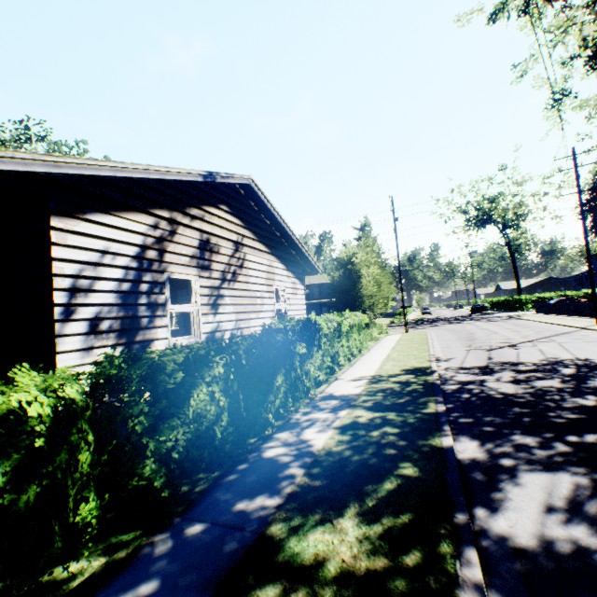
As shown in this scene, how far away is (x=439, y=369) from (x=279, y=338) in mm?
7073

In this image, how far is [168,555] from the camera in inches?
120

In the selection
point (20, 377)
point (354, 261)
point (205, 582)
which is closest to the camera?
point (205, 582)

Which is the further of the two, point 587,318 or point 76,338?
point 587,318

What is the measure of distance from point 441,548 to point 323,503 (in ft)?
4.43

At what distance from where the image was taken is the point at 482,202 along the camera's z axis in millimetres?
47531

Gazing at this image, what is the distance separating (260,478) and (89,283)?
4106mm

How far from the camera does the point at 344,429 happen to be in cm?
588

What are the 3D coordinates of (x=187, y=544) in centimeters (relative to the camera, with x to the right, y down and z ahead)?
(-119, 263, 319)

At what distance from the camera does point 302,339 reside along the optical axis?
8758 millimetres

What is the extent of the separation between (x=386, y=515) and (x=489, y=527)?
42.0 inches

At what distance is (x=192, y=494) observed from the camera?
4.09 meters

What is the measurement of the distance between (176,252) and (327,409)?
16.7ft

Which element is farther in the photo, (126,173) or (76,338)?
(126,173)

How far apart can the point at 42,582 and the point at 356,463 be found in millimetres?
3709

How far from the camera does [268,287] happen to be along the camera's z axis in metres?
10.6

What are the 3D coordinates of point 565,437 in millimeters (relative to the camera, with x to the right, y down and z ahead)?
(4456, 2325, 4977)

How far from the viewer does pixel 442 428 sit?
552 centimetres

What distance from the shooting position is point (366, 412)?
6727 mm

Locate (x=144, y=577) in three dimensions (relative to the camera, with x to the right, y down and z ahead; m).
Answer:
(-1.45, 2.63, 2.81)

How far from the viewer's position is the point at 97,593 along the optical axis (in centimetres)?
269

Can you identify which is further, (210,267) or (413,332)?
(413,332)

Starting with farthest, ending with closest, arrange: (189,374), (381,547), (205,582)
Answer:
(189,374)
(381,547)
(205,582)
